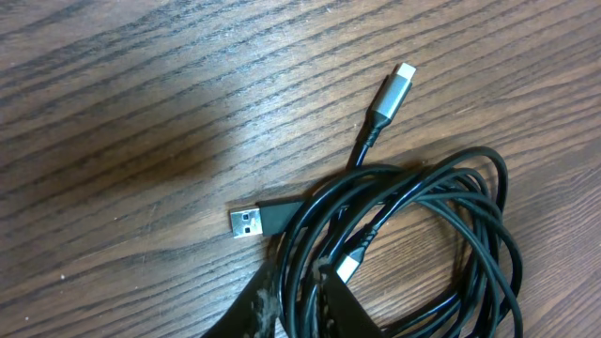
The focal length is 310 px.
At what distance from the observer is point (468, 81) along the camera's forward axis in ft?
0.534

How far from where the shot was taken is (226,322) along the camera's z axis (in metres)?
0.059

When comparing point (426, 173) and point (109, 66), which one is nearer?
point (109, 66)

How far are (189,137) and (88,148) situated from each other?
1.39 inches

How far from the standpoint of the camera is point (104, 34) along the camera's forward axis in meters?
0.107

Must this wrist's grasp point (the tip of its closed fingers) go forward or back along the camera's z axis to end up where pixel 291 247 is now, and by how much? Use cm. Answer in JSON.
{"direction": "forward", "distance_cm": 3.9}

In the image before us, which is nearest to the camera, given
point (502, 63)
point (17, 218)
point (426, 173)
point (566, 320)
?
point (17, 218)

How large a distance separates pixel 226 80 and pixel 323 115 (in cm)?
4.5

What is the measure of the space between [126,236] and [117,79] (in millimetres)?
61

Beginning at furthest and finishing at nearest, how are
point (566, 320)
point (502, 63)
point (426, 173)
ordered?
point (566, 320)
point (502, 63)
point (426, 173)

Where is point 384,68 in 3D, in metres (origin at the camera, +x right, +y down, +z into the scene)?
(0.040, -0.048, 0.145)

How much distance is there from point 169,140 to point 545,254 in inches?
10.02

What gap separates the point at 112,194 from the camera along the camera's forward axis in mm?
117

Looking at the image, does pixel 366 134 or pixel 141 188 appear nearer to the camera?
pixel 141 188

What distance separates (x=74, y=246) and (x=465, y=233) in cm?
17.6

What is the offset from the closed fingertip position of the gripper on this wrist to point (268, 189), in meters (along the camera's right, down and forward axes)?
(-0.014, -0.025, 0.042)

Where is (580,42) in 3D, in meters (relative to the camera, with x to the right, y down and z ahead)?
(0.172, -0.078, 0.186)

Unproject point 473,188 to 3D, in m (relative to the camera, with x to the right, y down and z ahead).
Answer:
(0.093, 0.010, 0.164)

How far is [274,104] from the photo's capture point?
131mm

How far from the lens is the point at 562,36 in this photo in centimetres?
18.0

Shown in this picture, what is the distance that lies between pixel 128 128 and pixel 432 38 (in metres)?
0.144

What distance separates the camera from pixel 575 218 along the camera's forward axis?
218 millimetres

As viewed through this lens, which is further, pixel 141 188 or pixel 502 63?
pixel 502 63

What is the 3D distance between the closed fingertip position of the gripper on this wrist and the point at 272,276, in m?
0.014

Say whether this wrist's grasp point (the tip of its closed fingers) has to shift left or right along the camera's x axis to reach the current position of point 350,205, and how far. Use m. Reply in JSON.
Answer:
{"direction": "right", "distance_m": 0.024}

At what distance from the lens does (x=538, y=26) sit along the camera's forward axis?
0.172 m

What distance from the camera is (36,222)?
0.110m
